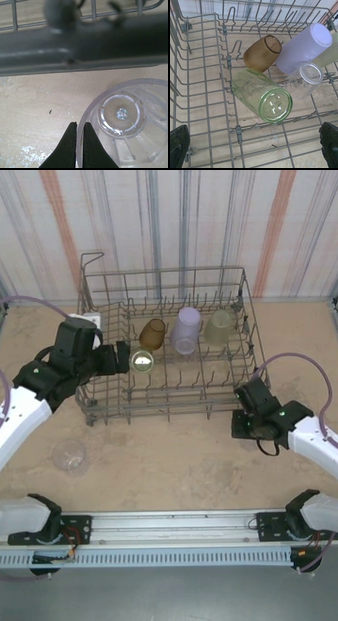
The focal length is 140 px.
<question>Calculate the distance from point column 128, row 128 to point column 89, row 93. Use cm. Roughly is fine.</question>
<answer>~6 centimetres</answer>
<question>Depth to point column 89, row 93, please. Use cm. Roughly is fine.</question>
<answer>~18 centimetres</answer>
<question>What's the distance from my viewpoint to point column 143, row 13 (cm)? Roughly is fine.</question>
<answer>~16 centimetres</answer>
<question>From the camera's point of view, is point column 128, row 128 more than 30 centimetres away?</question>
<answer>nope</answer>
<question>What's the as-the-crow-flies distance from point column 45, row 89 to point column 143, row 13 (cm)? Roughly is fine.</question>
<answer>~15 centimetres</answer>
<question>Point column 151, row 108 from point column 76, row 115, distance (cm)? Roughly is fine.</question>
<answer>~9 centimetres</answer>
